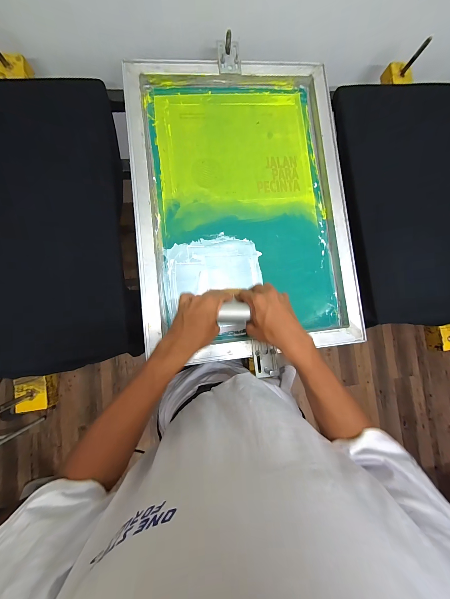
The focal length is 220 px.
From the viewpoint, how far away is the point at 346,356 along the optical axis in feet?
4.580

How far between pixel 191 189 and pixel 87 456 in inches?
19.82

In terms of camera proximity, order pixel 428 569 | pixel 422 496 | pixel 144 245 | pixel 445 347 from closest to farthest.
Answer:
pixel 428 569 → pixel 422 496 → pixel 144 245 → pixel 445 347

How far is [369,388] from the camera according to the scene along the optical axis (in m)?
1.400

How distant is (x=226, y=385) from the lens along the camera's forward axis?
0.410 meters

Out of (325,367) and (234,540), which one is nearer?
(234,540)

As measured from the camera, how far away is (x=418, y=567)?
0.157 metres

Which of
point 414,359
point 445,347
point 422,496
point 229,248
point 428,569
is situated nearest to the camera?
point 428,569

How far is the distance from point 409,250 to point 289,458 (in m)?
0.798

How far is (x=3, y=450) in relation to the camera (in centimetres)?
113.3

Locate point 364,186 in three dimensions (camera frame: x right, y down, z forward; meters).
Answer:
(0.474, -0.385, 0.759)

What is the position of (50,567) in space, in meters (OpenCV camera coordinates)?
(-0.140, 0.215, 0.179)

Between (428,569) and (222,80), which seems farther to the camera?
(222,80)

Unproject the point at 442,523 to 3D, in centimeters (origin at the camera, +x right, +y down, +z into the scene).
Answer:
(20.5, 21.1, 21.0)

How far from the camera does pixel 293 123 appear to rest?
541 mm

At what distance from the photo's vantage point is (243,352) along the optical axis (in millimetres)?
460

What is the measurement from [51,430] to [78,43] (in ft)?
5.295

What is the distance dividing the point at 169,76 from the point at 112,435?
71.4cm

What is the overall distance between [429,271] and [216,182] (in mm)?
704

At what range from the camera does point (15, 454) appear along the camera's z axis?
115.2 centimetres

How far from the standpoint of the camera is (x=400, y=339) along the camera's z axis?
1.440 meters

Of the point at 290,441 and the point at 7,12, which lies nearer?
the point at 290,441

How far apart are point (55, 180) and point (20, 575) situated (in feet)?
1.884
